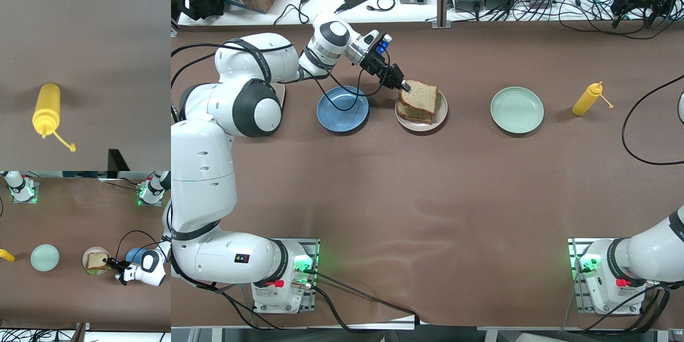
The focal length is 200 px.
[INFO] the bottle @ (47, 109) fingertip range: 18.3 centimetres
